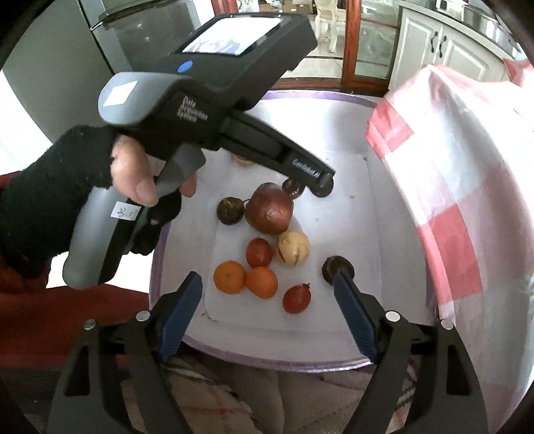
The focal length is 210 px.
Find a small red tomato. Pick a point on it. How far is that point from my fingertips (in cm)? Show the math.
Where the fingertips would meet: pixel (269, 278), depth ≈ 12.9 cm
Small red tomato: pixel (297, 299), depth ≈ 22.2 cm
Forward = object depth - fingertip depth = 22.2 - 12.9 = 9.3 cm
Right of the fingertips ≈ 3.2 cm
Down from the fingertips ≈ 5.2 cm
Total distance = sqrt(forward^2 + right^2 + down^2) = sqrt(9.3^2 + 3.2^2 + 5.2^2) = 11.1 cm
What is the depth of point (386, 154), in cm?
13.0
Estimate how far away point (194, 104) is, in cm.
6.0
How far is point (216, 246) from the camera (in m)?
0.284
